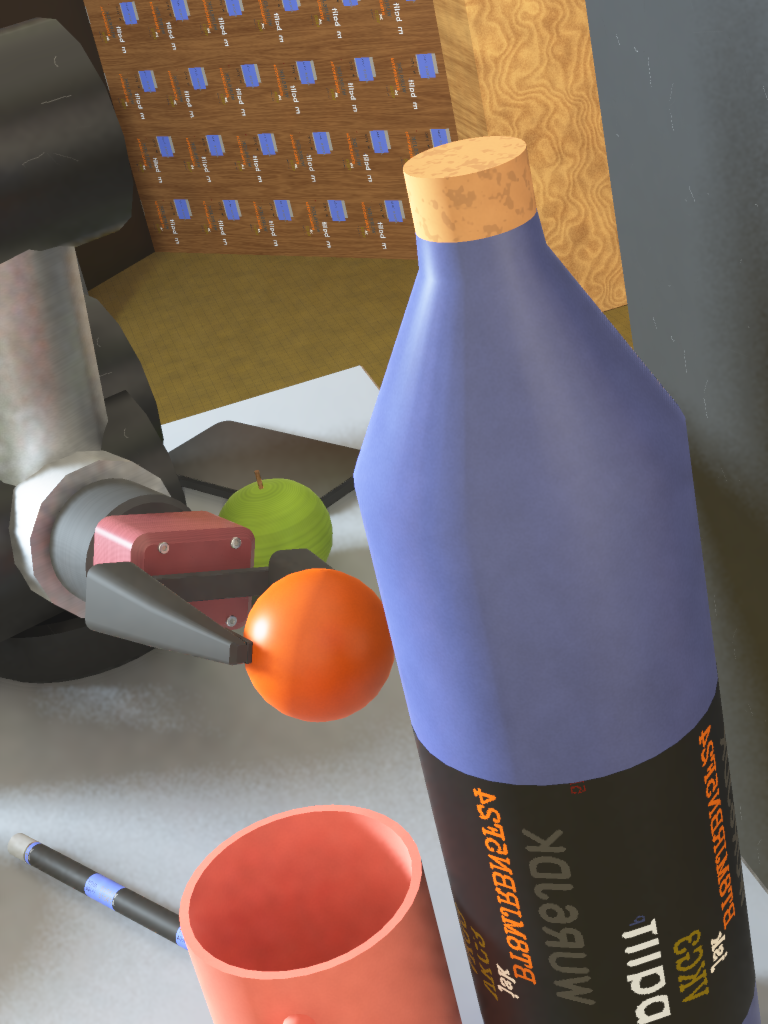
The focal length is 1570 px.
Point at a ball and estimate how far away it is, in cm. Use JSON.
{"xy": [319, 645], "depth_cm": 55.5}
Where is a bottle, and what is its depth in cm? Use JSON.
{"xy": [552, 625], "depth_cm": 38.6}
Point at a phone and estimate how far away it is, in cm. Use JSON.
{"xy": [267, 451], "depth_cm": 98.0}
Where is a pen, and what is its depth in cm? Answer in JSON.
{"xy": [98, 887], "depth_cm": 64.0}
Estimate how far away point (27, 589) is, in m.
0.740
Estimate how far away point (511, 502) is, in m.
0.373
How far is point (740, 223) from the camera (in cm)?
91.4
